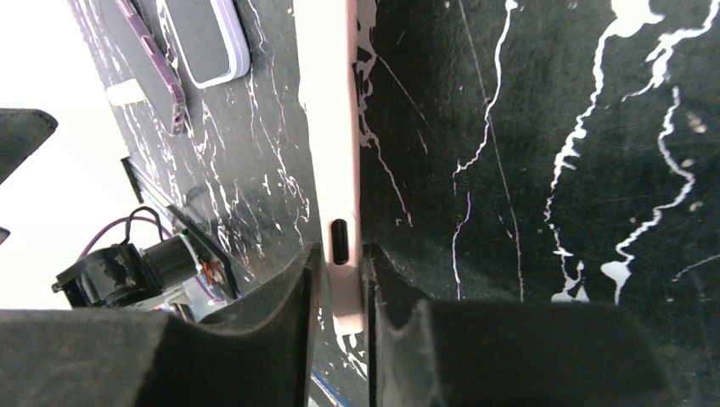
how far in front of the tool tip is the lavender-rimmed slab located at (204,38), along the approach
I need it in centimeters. I'd say 13.5 centimeters.
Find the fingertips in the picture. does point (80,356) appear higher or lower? In the picture, point (80,356) appears lower than the fingertips.
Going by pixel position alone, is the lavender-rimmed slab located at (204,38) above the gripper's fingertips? Yes.
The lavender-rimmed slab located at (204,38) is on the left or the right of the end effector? Left for the lavender-rimmed slab located at (204,38).
